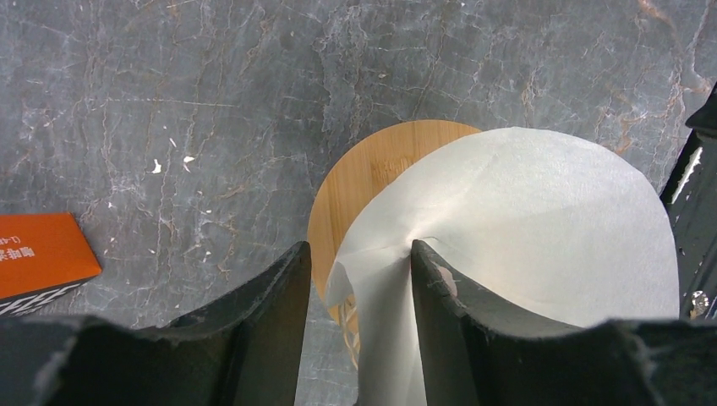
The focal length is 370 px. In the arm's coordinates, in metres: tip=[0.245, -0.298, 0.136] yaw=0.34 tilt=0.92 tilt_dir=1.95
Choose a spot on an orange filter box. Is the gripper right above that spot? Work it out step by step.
Orange filter box: pixel (48, 261)
Spot straight below the gripper: (359, 249)
Offset right in the image ≈ -0.206 m
Offset up in the image ≈ -0.014 m
Image right, in the arm's axes = (cos(yaw), sin(yaw)) = (cos(0.34), sin(0.34)) = (0.943, 0.333)
Image up, in the arm's axes = (-sin(yaw), cos(yaw)) = (-0.333, 0.943)
Move = offset right × image right + offset up × image up = -0.206 × (0.943, 0.333) + (-0.014) × (-0.333, 0.943) = (-0.190, -0.082) m
Goal = tip + move = (0.245, -0.298) + (-0.190, -0.082) = (0.055, -0.380) m
Distance to move = √((-0.190)² + (-0.082)²) = 0.207 m
Lined up (within 0.02 m)? 0.207 ≥ 0.02, so no
